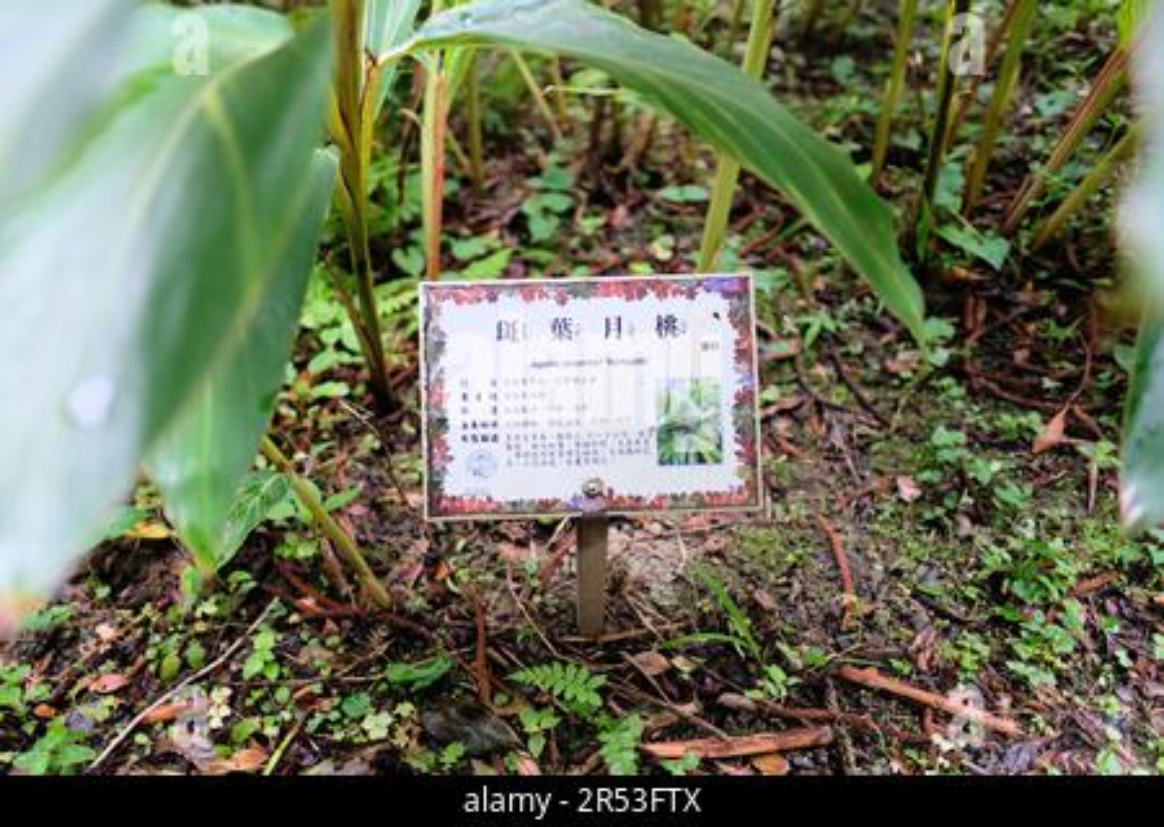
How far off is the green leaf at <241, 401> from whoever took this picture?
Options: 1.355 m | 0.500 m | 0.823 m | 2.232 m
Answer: 0.823 m
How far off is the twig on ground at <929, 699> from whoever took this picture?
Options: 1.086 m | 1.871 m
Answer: 1.086 m
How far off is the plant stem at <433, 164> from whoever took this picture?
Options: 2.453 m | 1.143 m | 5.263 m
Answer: 1.143 m
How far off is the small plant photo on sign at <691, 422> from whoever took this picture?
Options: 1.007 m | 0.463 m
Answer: 1.007 m
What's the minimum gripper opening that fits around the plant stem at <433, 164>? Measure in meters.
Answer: 0.014 m
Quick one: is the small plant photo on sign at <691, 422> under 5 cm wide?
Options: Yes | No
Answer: Yes
